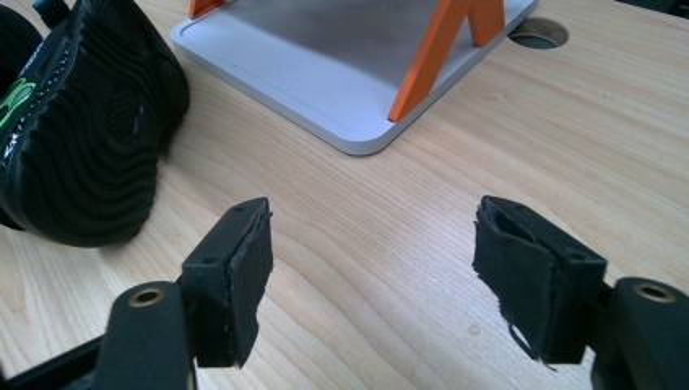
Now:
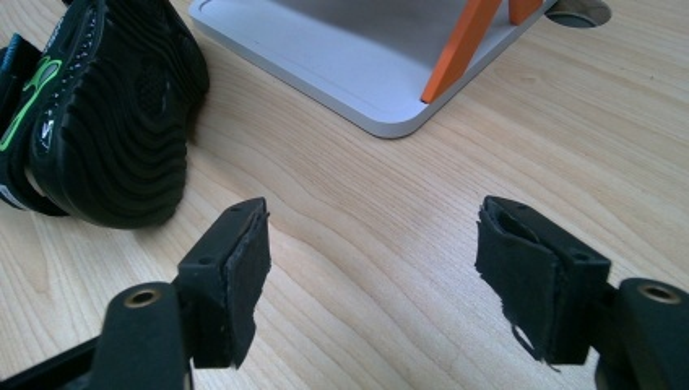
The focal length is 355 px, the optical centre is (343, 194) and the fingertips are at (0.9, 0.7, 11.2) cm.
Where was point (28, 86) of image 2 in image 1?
[2, 106]
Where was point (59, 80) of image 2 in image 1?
[29, 104]
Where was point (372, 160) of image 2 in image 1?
[343, 176]
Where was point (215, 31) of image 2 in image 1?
[195, 55]
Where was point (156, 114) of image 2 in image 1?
[126, 137]
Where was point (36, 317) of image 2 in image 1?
[10, 336]
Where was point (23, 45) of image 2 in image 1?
out of view
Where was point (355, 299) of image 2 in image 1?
[323, 311]
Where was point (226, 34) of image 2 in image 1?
[206, 58]
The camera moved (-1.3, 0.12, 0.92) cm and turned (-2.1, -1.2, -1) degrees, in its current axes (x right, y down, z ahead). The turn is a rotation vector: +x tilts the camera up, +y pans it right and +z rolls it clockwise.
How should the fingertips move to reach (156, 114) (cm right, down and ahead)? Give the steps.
Same point in image 1: (126, 137)
Lens distortion: small, but there's too little parallax to triangulate reliably
Estimated depth ~ 19.1 cm
Right of the camera ~ -10.2 cm
Down from the camera ~ -4.4 cm
Offset = (right, down, depth) - fingertips = (-10.2, -4.4, 19.1) - (0.9, 0.7, 11.2) = (-11.1, -5.1, 7.9) cm
Between the fingers? no
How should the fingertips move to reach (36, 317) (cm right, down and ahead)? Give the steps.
Same point in image 1: (10, 336)
Lens distortion: small
Corrected for the turn = (10, 336) rotated by (2.1, 1.2, 1) degrees = (26, 313)
Shift in x = 26 - 36 = -10 px
Pixels from centre = 26 - 343 = -317 px
Depth = (focal length * move right - pixels from centre * move ahead) / shift = (355 * (-1.3) - (-317) * 0.92) / (-10) = (-461.5 - (-291.64)) / (-10) = -169.86 / (-10) = 17.0 cm
Right of the camera ~ -14.9 cm
Down from the camera ~ 6.0 cm
Offset = (right, down, depth) - fingertips = (-14.9, 6.0, 17.0) - (0.9, 0.7, 11.2) = (-15.8, 5.3, 5.8) cm
Between the fingers? no
